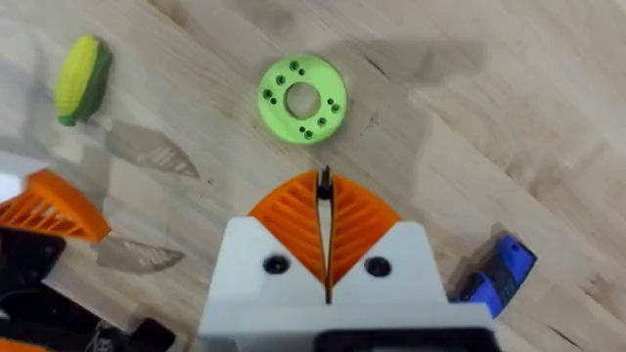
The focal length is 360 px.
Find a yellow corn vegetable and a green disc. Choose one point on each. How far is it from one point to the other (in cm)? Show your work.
Yellow corn vegetable: pixel (80, 66), depth ≈ 34.4 cm
Green disc: pixel (300, 100), depth ≈ 37.0 cm
Difference across the image ≈ 21.3 cm
Depth difference = 37.0 - 34.4 = 2.6 cm
Straight-line distance = √(difference across the image² + depth difference²) = √(21.3² + 2.6²) = 21.5 cm
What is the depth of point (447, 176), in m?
0.390
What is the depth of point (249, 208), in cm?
40.8
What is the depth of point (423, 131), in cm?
37.7
